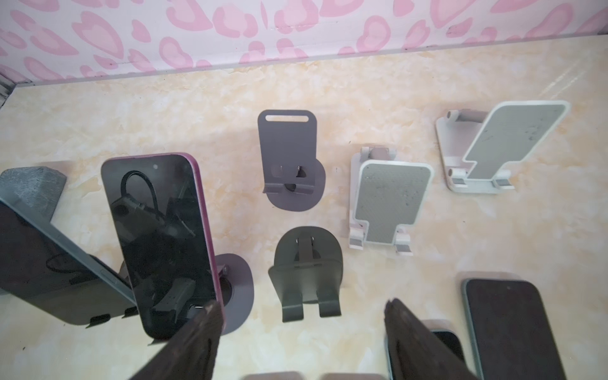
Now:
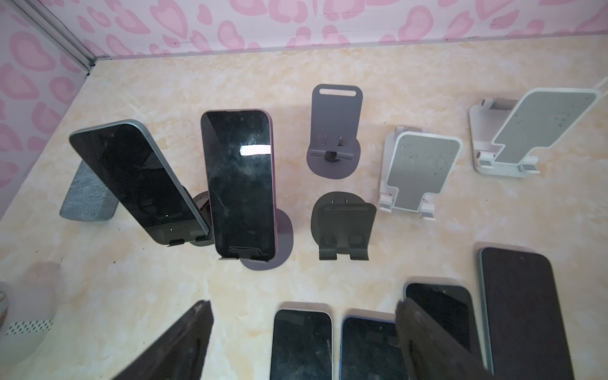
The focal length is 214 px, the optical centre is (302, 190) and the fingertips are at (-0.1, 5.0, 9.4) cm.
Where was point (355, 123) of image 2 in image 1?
[312, 151]
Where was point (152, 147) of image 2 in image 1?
[33, 223]
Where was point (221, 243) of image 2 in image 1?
[150, 323]
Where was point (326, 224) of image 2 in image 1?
[288, 277]
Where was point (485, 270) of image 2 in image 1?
[472, 306]
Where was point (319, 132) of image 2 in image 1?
[272, 163]
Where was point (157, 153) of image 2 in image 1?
[41, 227]
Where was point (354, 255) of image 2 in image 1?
[324, 310]
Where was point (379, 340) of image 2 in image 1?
out of view
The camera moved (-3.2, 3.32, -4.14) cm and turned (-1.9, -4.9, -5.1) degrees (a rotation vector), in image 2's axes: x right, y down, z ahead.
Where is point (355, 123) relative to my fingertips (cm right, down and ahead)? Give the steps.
Match in image 1: (312, 151)
Lens distortion: small, but non-square pixels can throw off triangulation
Depth by eye ≈ 26.0 cm
Right of the camera ≈ 6.5 cm
Down from the camera ≈ -7.6 cm
From the fingertips = (right, down, depth) − fingertips = (6.5, -7.6, 26.0) − (-0.1, 5.0, 9.4) = (6.6, -12.6, 16.6) cm
Between the fingers? no
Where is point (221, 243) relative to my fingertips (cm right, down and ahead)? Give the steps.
Match in image 1: (150, 323)
Lens distortion: small
Corrected for the turn = (150, 323) rotated by (1.9, 4.9, 5.1) degrees = (169, 294)
Disparity in x = 169 − 221 = -52 px
Pixels from centre = 169 − 302 = -133 px
Depth = (focal length × move right − pixels from centre × move ahead) ÷ disparity = (214 × (-3.2) − (-133) × (-4.14)) ÷ (-52) = (-684.8 − 550.62) ÷ (-52) = -1235.42 ÷ (-52) = 23.8 cm
Right of the camera ≈ -9.0 cm
Down from the camera ≈ 5.5 cm
From the fingertips = (right, down, depth) − fingertips = (-9.0, 5.5, 23.8) − (-0.1, 5.0, 9.4) = (-8.9, 0.5, 14.4) cm
Between the fingers? no
